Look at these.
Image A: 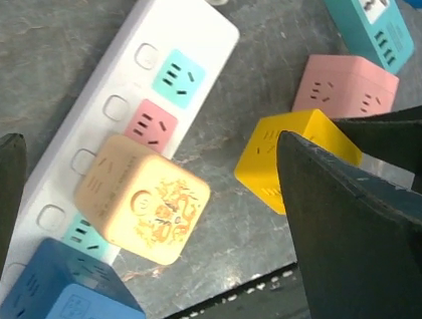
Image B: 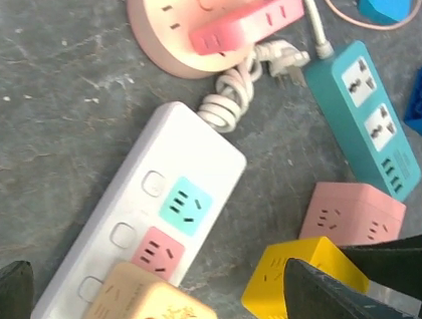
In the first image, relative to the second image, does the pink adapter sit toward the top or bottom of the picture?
Top.
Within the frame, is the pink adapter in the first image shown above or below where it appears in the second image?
Above.
